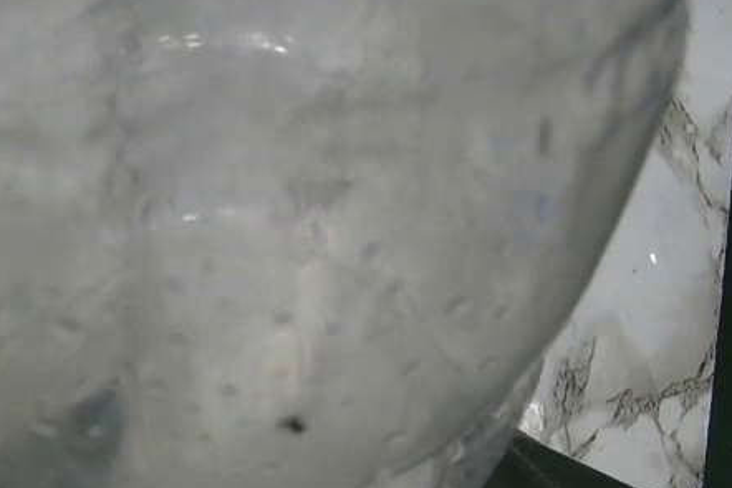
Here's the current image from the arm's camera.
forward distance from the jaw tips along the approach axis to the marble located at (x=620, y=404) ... 8 centimeters
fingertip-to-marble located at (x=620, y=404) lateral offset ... right by 15 centimeters
